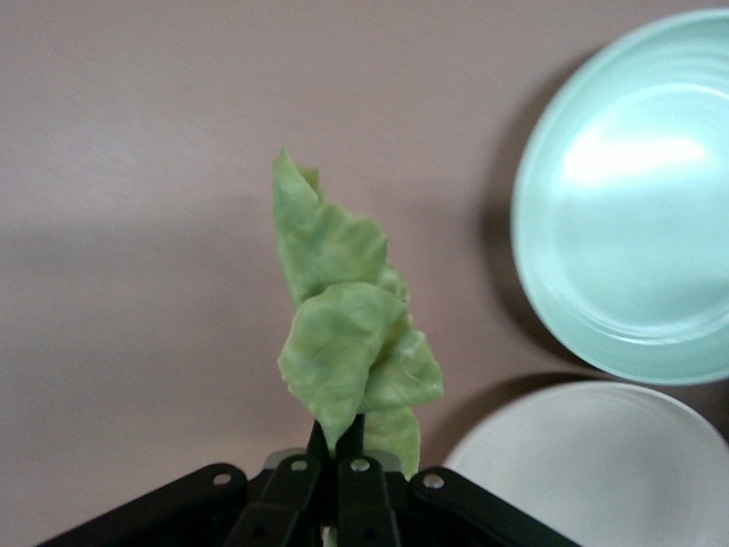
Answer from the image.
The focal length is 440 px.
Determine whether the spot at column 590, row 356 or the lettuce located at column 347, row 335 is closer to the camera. lettuce located at column 347, row 335
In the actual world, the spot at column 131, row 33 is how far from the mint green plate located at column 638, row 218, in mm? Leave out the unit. 306
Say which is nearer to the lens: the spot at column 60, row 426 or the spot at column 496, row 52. spot at column 496, row 52
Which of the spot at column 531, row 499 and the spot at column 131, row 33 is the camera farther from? spot at column 531, row 499
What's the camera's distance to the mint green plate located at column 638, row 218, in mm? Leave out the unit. 257
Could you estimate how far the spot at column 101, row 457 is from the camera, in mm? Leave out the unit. 289
